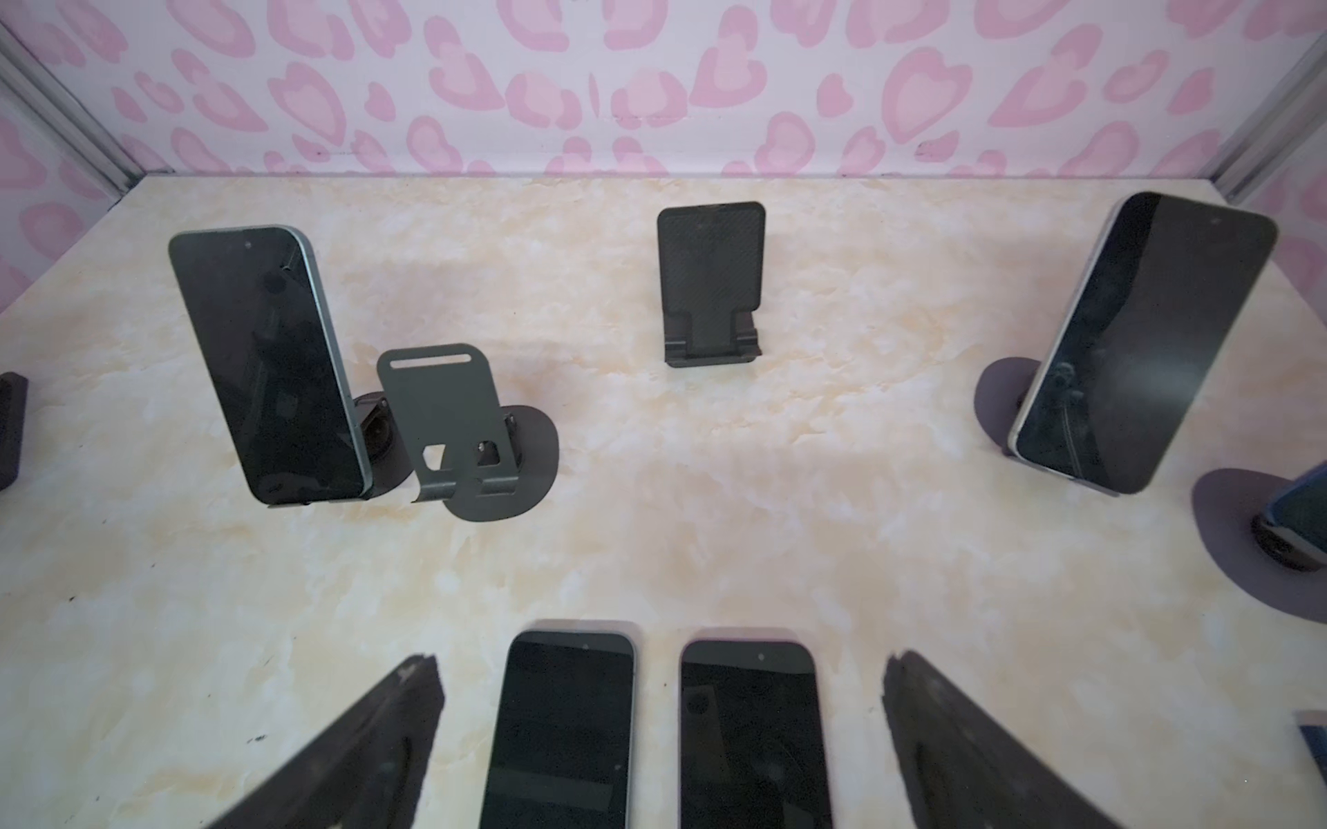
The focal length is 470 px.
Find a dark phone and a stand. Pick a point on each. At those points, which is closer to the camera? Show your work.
Dark phone: at (560, 767), depth ~ 22.7 cm
Stand: at (491, 476), depth ~ 26.7 cm
Depths: 22.7 < 26.7
Closer: dark phone
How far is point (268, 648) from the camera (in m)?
0.270
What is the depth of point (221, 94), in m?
0.490
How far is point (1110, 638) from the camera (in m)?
0.247
